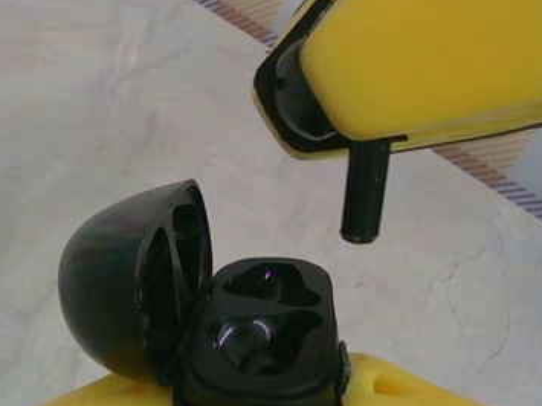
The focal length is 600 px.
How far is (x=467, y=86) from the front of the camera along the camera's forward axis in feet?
0.239

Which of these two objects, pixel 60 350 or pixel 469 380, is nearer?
pixel 60 350

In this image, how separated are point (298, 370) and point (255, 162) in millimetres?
464

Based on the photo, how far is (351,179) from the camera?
92 millimetres

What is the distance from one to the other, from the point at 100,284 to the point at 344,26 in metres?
0.043

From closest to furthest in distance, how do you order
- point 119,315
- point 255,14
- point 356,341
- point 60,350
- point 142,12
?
1. point 119,315
2. point 60,350
3. point 356,341
4. point 142,12
5. point 255,14

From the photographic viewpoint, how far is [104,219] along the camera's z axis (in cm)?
7.9

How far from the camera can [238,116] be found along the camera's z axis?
0.579 meters

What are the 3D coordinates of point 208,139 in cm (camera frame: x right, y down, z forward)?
(-5.6, -5.7, 53.2)

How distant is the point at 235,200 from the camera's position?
1.584 feet

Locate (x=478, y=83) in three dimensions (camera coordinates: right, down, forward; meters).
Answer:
(0.025, -0.015, 0.072)

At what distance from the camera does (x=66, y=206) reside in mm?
413

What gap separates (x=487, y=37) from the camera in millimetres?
70

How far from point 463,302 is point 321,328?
0.436 metres

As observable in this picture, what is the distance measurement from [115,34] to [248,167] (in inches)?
8.78

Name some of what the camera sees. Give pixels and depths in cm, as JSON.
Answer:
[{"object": "black charging case", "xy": [266, 380], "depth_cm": 7.1}]

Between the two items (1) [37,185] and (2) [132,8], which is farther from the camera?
(2) [132,8]

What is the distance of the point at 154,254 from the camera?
0.257ft
